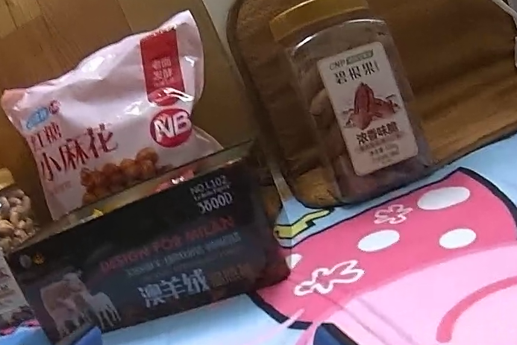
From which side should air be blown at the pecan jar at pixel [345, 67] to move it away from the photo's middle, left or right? Left
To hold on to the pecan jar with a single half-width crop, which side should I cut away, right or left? Left
